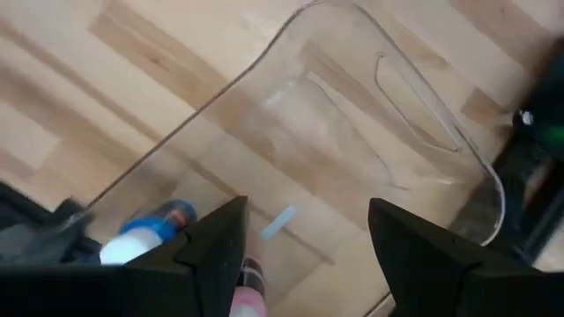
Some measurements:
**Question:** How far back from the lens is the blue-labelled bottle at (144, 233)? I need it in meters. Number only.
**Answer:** 0.161

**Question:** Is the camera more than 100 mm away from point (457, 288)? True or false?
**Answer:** false

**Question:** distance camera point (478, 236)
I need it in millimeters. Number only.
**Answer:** 257

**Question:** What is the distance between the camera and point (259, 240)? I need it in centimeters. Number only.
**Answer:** 25.8

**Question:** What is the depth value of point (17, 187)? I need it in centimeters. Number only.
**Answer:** 23.8

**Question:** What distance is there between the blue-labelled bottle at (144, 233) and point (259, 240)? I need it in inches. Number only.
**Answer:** 4.6

